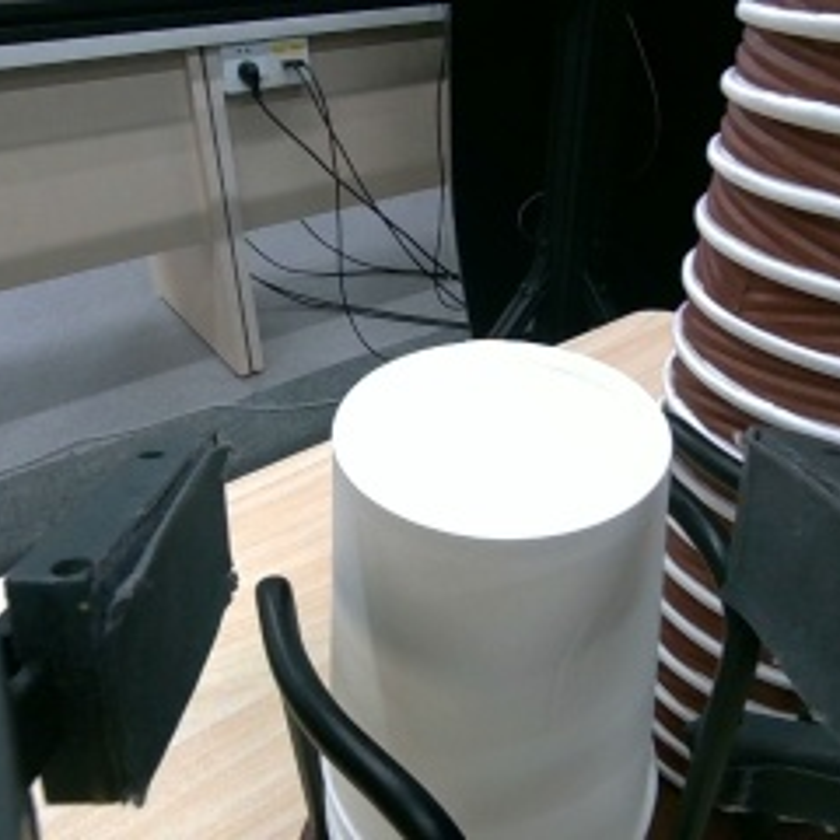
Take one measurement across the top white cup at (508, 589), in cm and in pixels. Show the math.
Actual size ≈ 5.8 cm
Endpoints: (335, 587), (660, 592)
Size in pixels = √((660 - 335)² + (592 - 587)²) = 325 px
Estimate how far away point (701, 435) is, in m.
0.17
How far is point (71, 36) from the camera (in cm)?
78.3
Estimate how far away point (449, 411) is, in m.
0.15
